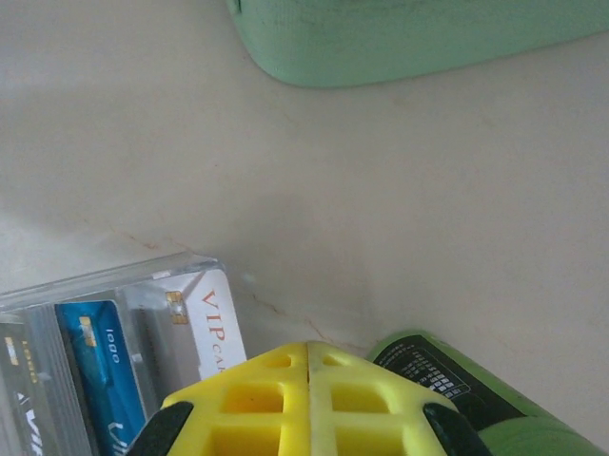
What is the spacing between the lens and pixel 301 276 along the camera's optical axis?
176mm

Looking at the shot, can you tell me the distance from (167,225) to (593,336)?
21.8 centimetres

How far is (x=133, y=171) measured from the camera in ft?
0.55

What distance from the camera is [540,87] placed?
0.603 ft

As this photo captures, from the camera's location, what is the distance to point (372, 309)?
17.9 centimetres

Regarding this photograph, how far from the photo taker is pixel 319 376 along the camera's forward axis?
0.07 metres

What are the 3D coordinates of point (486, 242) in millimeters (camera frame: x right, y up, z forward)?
(91, -7, 183)

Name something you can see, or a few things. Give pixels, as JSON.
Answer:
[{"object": "clear box", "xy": [105, 277]}]

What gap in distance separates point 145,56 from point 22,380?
14.1 cm

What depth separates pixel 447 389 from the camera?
0.390ft

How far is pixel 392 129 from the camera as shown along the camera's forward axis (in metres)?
0.18

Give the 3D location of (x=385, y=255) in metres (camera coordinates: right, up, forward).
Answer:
(0.040, -0.013, 0.179)

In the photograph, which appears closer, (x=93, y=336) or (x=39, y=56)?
(x=93, y=336)

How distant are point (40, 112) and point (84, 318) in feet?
0.32

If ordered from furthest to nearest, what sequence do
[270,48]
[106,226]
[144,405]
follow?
[106,226], [270,48], [144,405]

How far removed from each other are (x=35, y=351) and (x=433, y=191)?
172mm

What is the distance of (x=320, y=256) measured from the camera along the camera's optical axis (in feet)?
0.58

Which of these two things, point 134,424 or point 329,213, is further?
point 329,213
